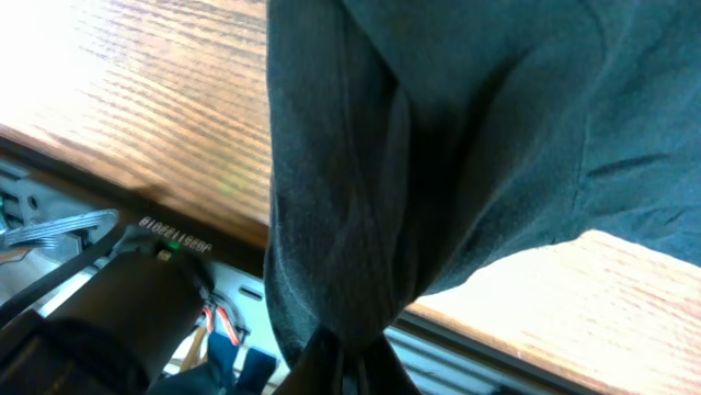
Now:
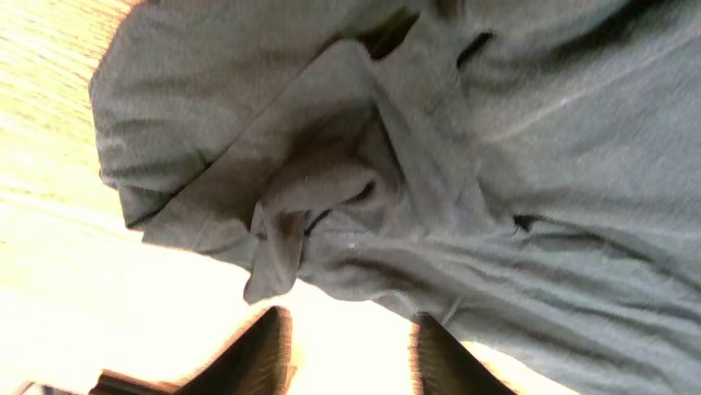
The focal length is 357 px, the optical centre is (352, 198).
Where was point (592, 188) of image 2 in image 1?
out of view
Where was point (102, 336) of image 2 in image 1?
out of view
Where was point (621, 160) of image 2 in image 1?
out of view
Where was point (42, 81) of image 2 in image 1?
out of view
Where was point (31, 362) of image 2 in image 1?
out of view
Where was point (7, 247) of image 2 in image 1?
out of view
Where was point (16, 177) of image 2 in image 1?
out of view
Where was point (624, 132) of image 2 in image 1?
out of view
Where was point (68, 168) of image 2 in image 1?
out of view
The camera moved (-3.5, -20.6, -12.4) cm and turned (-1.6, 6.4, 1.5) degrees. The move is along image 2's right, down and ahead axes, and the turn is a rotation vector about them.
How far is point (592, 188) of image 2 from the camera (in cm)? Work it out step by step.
Same point in image 1: out of view, so can't triangulate
Estimated depth ≈ 17.0 cm
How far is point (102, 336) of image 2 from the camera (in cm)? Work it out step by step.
Same point in image 1: out of view, so can't triangulate
Estimated depth ≈ 29.5 cm
